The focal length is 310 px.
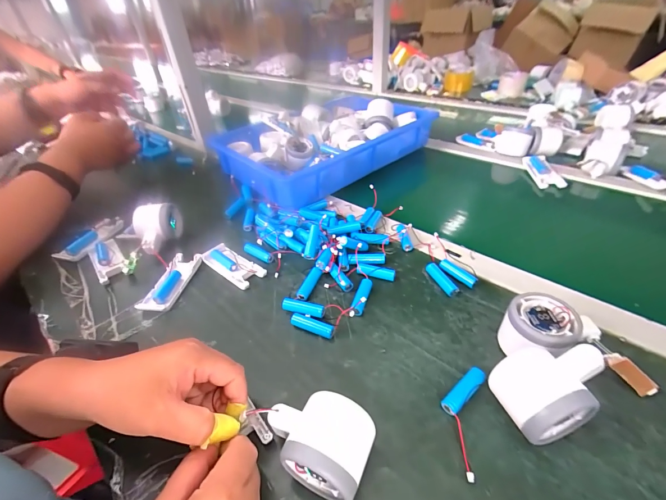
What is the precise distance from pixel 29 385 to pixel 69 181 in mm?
464

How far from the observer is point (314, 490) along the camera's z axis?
238mm

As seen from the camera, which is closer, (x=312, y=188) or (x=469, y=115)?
(x=312, y=188)

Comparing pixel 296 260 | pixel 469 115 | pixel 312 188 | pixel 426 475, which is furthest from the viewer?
pixel 469 115

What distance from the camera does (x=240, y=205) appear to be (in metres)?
0.564

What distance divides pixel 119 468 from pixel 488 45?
141.6 centimetres

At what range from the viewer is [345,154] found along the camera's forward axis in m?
0.541

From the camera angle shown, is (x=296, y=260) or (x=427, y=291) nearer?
(x=427, y=291)

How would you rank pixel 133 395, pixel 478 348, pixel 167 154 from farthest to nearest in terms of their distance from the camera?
pixel 167 154, pixel 478 348, pixel 133 395

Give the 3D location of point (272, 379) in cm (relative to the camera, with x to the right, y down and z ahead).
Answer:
(-6.1, 13.2, 31.8)

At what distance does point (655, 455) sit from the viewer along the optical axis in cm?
24.4

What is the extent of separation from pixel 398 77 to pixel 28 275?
1.115m

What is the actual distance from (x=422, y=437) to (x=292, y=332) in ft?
0.540

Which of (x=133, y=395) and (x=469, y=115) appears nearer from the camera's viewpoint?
(x=133, y=395)

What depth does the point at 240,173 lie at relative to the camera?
1.965 feet

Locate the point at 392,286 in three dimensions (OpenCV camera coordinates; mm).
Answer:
(76, 47, 401)

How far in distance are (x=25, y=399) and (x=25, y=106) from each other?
0.746 meters

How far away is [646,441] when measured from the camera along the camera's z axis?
9.90 inches

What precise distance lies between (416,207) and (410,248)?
12.07 inches

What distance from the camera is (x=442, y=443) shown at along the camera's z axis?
0.262 m

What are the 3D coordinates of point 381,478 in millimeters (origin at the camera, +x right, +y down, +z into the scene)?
(38, 179, 245)

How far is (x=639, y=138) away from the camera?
0.748m

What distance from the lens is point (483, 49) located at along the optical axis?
1084 mm
